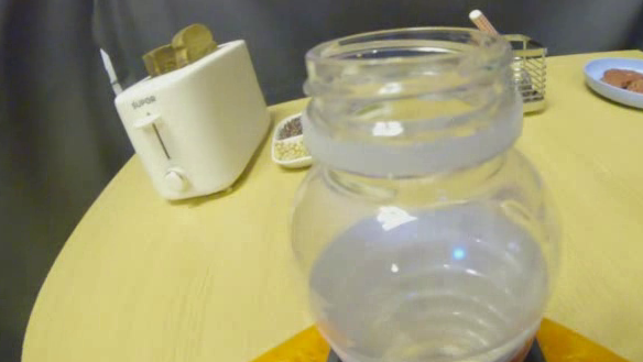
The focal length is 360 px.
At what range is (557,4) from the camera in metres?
0.569

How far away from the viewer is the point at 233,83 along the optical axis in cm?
42.5

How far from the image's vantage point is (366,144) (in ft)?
0.210

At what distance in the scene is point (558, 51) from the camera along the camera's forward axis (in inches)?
24.73

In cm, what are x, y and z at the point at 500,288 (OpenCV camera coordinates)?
(3.6, 2.6, 6.5)

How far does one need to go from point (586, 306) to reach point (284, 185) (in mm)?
312

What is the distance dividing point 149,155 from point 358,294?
14.79 inches

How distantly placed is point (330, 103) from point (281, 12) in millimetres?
686

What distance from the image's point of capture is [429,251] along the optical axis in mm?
68

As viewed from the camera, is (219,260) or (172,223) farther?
(172,223)

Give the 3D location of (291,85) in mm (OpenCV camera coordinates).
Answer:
(-73, -224, 732)

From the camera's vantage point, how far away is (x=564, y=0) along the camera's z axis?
1.838 feet

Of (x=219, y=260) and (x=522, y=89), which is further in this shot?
(x=522, y=89)

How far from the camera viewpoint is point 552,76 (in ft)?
1.584

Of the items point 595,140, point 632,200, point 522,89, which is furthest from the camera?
point 522,89

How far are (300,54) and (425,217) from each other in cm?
69.7

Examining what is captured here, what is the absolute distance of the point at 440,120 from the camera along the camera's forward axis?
0.059 metres

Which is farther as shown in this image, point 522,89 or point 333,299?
point 522,89

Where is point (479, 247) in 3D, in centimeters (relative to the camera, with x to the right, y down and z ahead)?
(3.1, 1.5, 6.5)

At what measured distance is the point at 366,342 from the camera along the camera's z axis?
0.077 meters

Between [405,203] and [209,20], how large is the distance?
0.747 metres

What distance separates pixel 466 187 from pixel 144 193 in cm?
50.6

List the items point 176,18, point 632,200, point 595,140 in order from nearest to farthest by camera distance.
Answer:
point 632,200
point 595,140
point 176,18
